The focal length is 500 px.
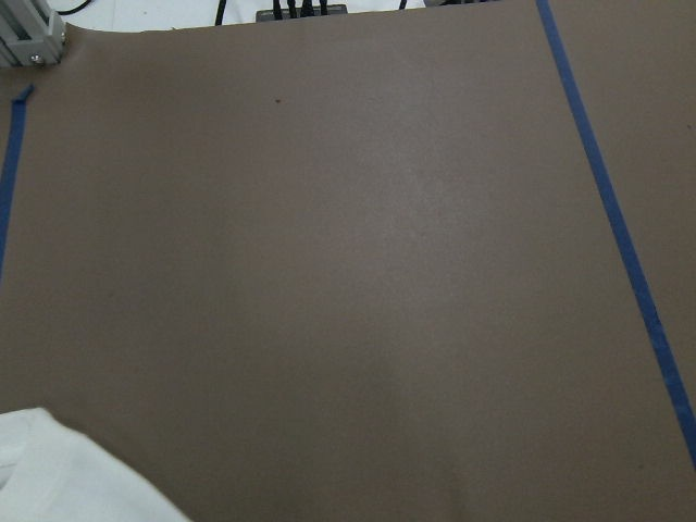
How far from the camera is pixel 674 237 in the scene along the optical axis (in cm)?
32.4

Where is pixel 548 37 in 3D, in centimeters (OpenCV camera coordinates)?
(15.5, -17.2, 39.0)

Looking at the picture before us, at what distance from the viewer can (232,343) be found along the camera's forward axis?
0.974 feet

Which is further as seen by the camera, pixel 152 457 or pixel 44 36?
pixel 44 36

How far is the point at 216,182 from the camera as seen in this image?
0.340 m

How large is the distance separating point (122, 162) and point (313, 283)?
6.33 inches

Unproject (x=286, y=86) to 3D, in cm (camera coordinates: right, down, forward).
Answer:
(-4.6, -12.8, 37.2)

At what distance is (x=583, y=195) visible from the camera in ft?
1.103

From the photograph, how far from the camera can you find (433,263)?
1.041ft

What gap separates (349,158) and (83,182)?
181mm

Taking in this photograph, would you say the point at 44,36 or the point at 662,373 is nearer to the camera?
the point at 662,373

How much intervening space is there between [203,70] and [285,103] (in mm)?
70

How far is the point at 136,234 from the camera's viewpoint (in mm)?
325

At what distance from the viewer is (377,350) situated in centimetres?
29.6

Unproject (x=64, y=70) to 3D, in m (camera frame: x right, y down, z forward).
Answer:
(-0.214, -0.142, 0.377)

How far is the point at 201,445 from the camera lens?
0.275 metres

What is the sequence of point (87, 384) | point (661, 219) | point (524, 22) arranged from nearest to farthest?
point (87, 384) < point (661, 219) < point (524, 22)

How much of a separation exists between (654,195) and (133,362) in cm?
34.8

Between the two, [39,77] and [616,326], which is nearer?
[616,326]

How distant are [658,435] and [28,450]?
0.346m

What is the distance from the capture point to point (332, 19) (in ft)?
1.305

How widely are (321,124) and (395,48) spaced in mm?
90

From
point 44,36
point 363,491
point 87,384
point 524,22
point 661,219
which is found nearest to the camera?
point 363,491
